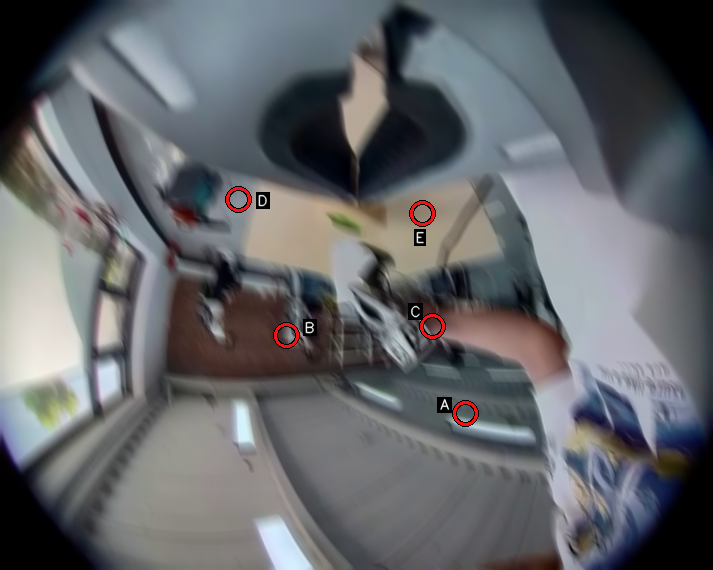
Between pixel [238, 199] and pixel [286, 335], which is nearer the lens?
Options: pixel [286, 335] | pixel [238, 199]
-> pixel [238, 199]
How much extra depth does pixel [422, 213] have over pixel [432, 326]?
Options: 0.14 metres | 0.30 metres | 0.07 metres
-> 0.14 metres
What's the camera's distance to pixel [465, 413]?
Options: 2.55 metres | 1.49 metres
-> 2.55 metres
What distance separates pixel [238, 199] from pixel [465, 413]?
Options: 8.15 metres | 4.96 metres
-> 4.96 metres
